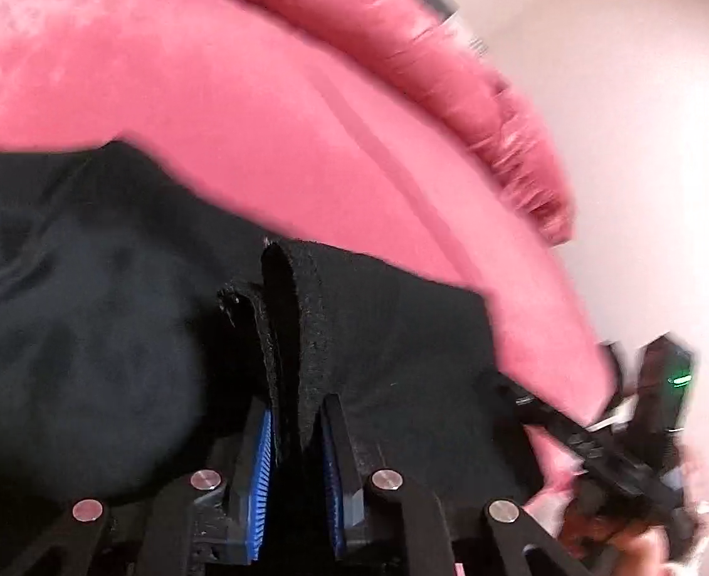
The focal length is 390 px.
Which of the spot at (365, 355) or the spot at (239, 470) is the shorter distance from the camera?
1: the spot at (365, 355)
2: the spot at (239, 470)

2

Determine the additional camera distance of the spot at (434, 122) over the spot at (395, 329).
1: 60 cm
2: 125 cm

1

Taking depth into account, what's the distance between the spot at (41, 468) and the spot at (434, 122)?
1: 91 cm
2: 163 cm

1

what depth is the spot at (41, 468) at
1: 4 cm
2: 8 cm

2

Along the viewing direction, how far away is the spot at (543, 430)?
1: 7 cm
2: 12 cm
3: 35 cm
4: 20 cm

4

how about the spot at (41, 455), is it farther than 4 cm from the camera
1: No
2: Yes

2

